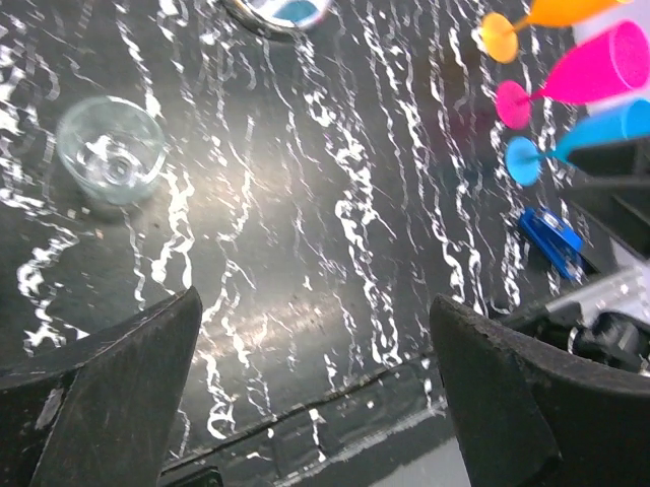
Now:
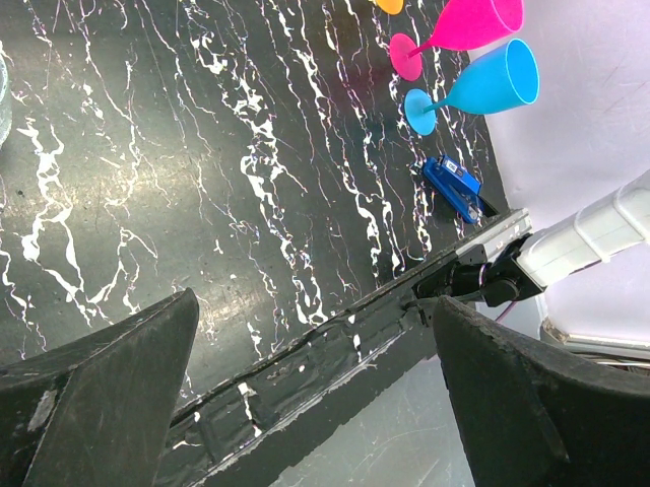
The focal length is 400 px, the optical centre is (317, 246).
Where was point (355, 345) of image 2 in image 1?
[426, 390]
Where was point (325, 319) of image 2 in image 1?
[399, 361]
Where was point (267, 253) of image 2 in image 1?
[351, 292]
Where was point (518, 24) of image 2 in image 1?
[643, 83]
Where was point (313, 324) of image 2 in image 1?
[387, 364]
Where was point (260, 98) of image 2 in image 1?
[361, 148]
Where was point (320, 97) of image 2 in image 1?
[419, 147]
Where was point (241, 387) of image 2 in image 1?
[312, 412]
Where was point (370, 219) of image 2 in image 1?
[455, 267]
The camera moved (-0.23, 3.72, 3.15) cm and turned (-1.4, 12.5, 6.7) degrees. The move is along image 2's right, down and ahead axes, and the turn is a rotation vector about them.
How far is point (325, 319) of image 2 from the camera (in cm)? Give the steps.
Same point in image 1: (399, 361)
Lens distortion: small
Corrected for the turn = (399, 361) rotated by (1.4, -12.5, -6.7) degrees = (322, 343)
Shift in y = 343 - 319 = 24 px
Pixels from centre = 343 - 246 = 97 px
Depth = (focal length · move down - pixels from centre · move ahead) / shift = (400 · 3.72 - 97 · 3.15) / 24 = (1488 - 305.55) / 24 = 1182.45 / 24 = 49.3 cm
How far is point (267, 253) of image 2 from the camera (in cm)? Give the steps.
Same point in image 1: (351, 292)
Lens distortion: small
Corrected for the turn = (351, 292) rotated by (1.4, -12.5, -6.7) degrees = (268, 283)
Shift in y = 283 - 253 = 30 px
Pixels from centre = 283 - 246 = 37 px
Depth = (focal length · move down - pixels from centre · move ahead) / shift = (400 · 3.72 - 37 · 3.15) / 30 = (1488 - 116.55) / 30 = 1371.45 / 30 = 45.7 cm
